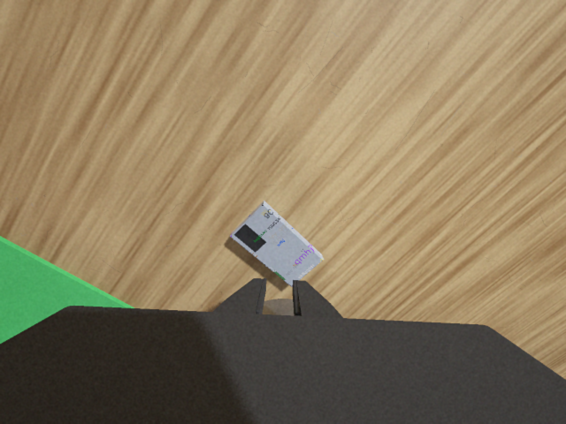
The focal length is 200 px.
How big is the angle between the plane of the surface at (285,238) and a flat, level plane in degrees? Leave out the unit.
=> 0
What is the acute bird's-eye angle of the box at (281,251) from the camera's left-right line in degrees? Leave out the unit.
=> 45
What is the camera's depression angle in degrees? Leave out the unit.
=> 71
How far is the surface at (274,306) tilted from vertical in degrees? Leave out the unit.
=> 20
